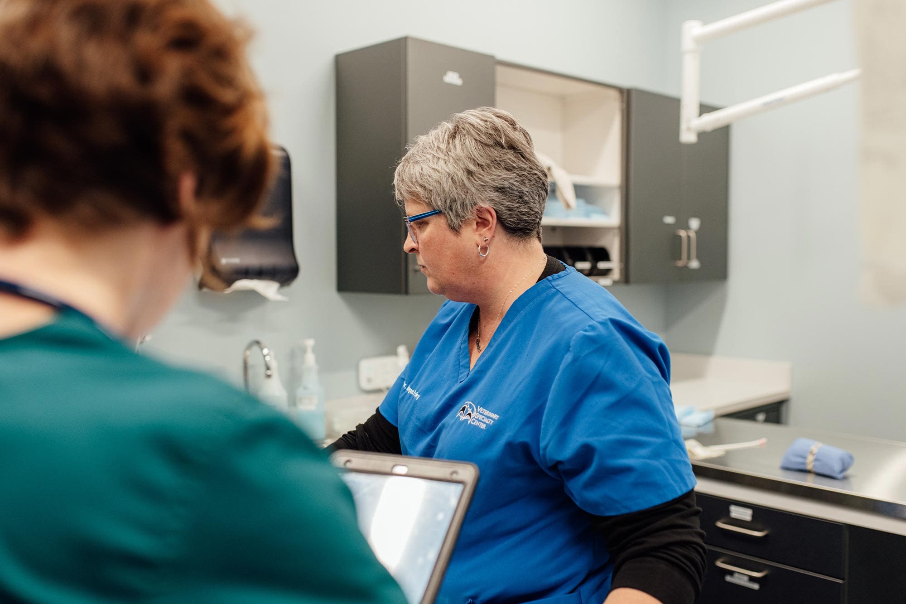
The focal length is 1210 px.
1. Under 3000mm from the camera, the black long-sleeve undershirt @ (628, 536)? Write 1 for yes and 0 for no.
1
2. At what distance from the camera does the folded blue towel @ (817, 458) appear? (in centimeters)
Depth: 244.2cm.
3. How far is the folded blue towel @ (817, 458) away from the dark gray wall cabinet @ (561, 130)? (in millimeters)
I'd say 1297mm.
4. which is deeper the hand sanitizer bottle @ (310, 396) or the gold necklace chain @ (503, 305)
the hand sanitizer bottle
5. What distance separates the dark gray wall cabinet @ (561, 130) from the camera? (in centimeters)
Looks like 337.0cm.
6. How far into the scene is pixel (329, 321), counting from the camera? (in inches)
Maybe 110.5in.
